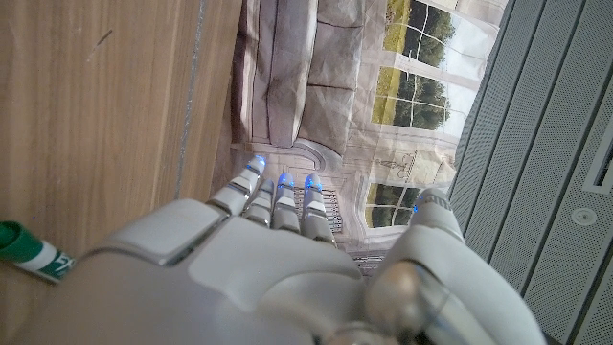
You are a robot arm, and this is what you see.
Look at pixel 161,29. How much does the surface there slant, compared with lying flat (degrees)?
0

